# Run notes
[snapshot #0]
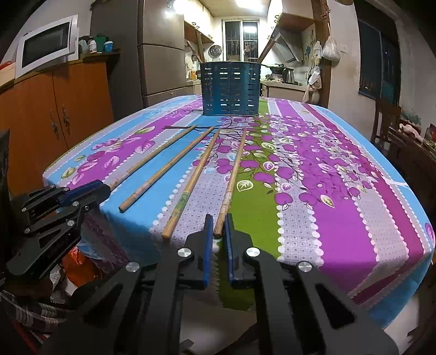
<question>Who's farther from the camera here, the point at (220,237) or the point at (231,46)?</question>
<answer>The point at (231,46)</answer>
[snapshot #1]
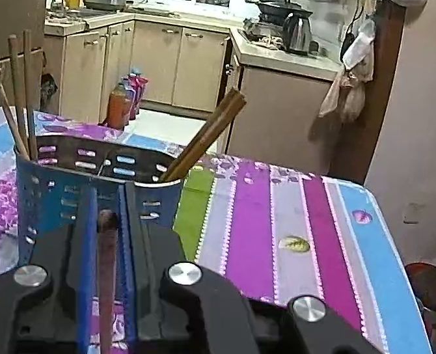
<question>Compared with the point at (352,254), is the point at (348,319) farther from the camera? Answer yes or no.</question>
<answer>No</answer>
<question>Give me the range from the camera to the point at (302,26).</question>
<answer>201.2 centimeters</answer>
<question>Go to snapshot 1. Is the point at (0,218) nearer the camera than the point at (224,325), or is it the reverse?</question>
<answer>The point at (224,325)</answer>
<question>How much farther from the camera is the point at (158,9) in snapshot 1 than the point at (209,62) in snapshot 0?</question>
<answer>284.9 centimeters</answer>
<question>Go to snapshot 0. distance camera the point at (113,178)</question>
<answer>19.5 centimeters</answer>
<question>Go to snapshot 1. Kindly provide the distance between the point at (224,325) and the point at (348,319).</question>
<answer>40.9 centimeters</answer>
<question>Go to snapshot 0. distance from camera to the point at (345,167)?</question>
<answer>20.2 centimeters</answer>
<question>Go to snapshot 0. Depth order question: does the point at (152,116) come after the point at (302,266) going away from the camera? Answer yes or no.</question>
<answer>Yes</answer>
